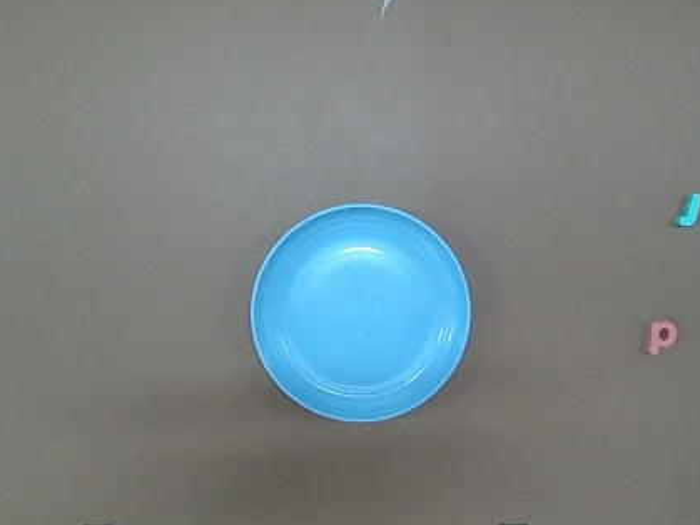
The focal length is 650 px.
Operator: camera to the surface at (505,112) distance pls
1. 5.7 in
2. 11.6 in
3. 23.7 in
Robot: 3.
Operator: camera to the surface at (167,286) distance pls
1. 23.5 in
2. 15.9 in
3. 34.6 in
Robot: 1.
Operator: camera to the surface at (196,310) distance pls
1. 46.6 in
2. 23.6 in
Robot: 2.
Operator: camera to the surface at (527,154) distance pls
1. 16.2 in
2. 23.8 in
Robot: 2.
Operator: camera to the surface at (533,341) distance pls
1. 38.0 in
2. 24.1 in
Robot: 2.
